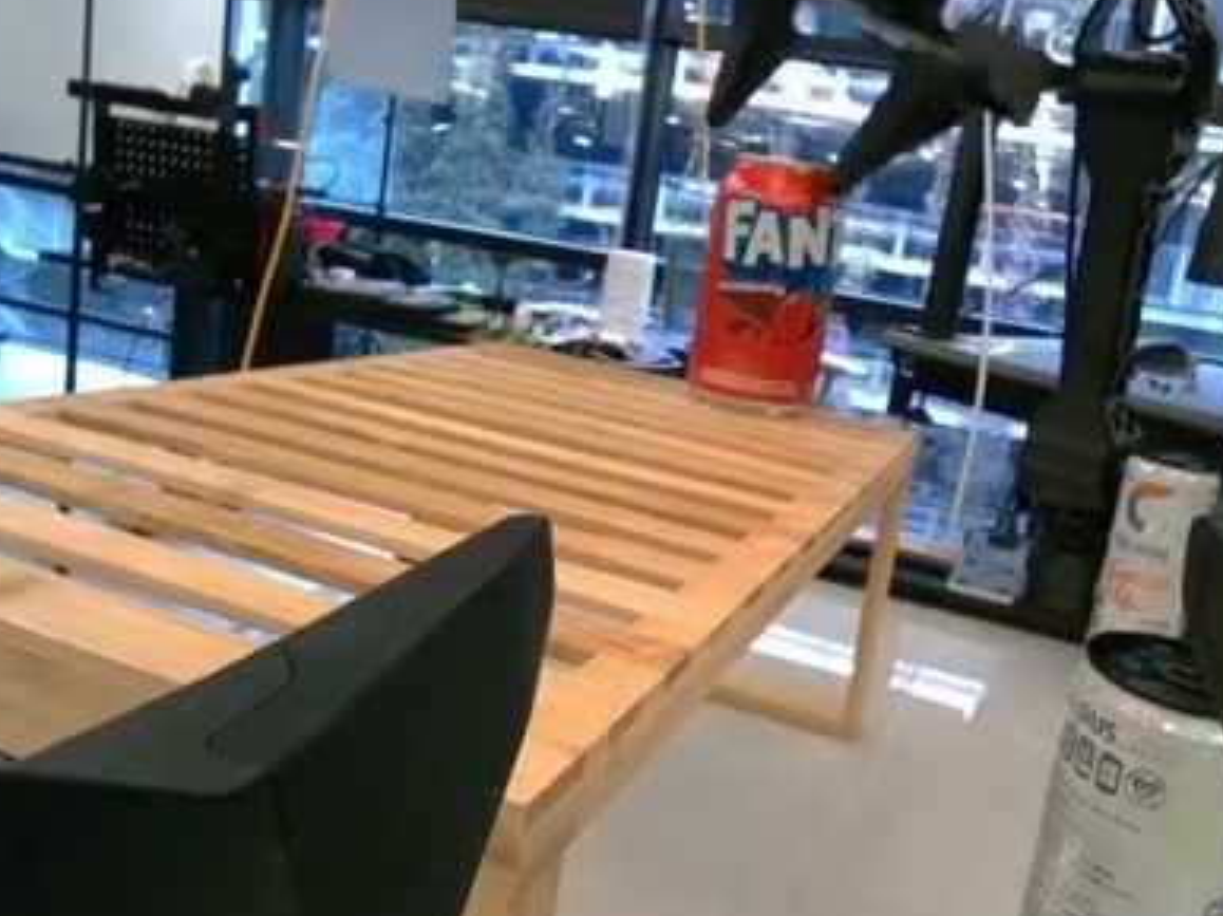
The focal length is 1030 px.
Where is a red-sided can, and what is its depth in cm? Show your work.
Pixel: (777, 223)
Endpoints: (748, 401), (787, 163)
Size in the image = sqrt((787 - 748)^2 + (401 - 163)^2) = 241 px
Physical size: about 11.6 cm
Depth = focal length * physical size / size in the image = 1030 * 11.6 / 241 = 49.6 cm
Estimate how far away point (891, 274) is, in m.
3.342
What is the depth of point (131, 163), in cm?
245.9
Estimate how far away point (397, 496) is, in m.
0.294
